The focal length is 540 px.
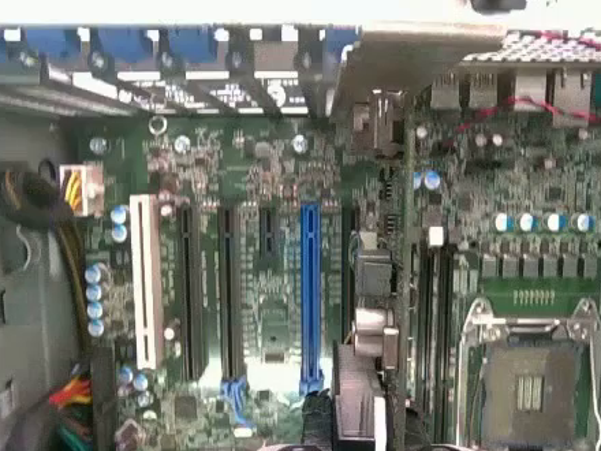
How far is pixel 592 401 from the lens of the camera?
0.280 metres

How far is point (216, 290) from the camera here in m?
0.286

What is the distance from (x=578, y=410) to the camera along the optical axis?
0.281 metres

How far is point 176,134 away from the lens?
278mm

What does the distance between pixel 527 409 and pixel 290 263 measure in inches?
5.97

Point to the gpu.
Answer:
(376, 306)

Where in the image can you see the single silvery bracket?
[422,53]

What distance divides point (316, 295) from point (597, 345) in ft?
0.508

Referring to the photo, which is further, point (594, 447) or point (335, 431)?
point (594, 447)

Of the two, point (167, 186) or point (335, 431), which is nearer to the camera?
point (335, 431)

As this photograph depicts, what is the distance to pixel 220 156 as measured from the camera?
27.9 cm

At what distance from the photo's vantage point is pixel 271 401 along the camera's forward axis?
0.288 m

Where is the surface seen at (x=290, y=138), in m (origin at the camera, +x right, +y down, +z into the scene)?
(-0.005, -0.044, 0.277)

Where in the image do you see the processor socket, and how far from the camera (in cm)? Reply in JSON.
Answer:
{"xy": [525, 390], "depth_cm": 28.1}

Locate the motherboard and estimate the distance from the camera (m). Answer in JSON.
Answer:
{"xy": [267, 183], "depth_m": 0.280}

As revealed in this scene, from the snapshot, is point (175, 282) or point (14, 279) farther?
point (175, 282)

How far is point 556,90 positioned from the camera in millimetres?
260

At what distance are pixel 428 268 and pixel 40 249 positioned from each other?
0.622ft

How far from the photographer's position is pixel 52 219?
26.0 cm

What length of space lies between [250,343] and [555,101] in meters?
0.199

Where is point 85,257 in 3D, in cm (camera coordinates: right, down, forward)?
(-11.1, 1.7, 28.3)
